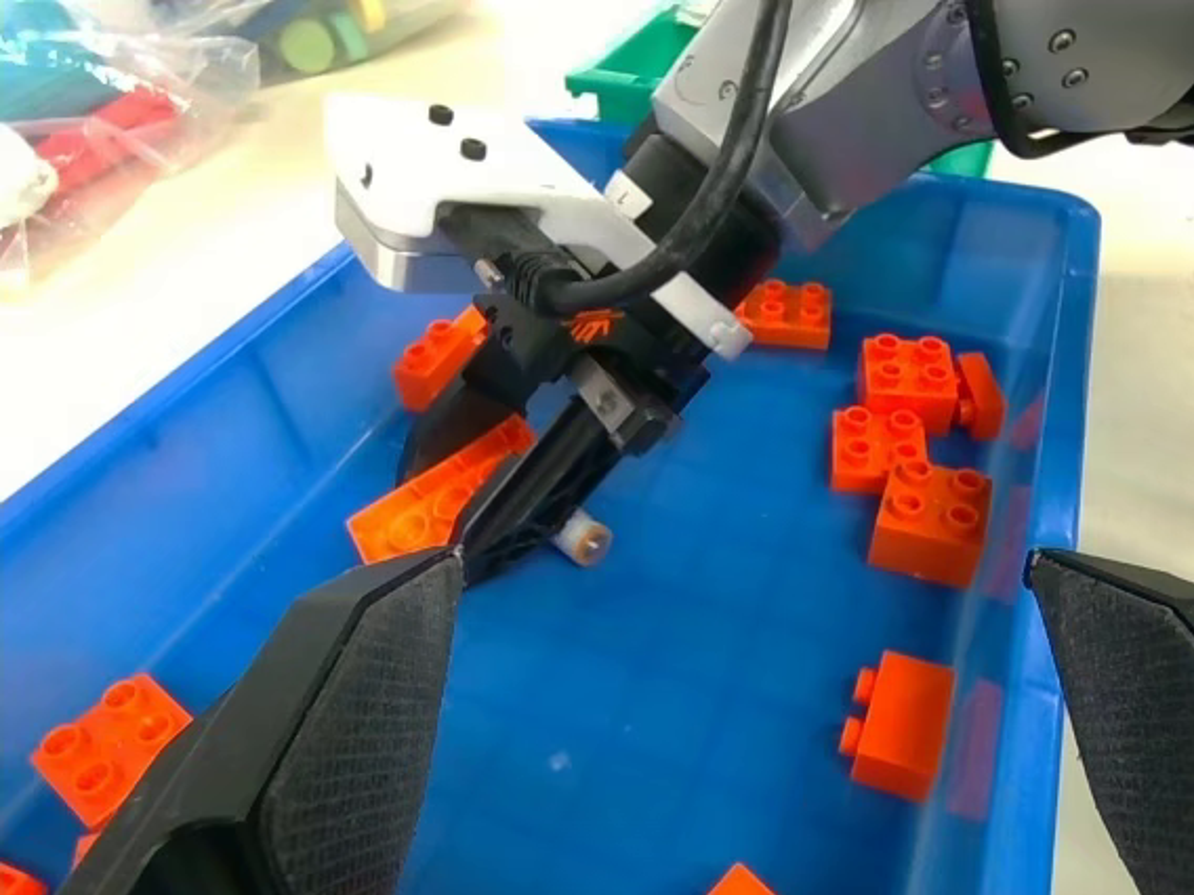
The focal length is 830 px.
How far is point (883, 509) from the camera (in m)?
0.23
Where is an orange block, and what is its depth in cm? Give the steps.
Position in the image: (894, 746)
Endpoints: (881, 788), (914, 660)
Size in the image = √((914 − 881)² + (788 − 660)²) = 132 px
Actual size ≈ 3.1 cm
Distance from the camera = focal length × actual size ÷ size in the image = 830 × 3.1 ÷ 132 = 19.5 cm
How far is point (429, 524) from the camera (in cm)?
24.7
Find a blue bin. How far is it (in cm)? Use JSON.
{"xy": [646, 704], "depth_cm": 21.8}
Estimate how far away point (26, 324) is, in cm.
37.1
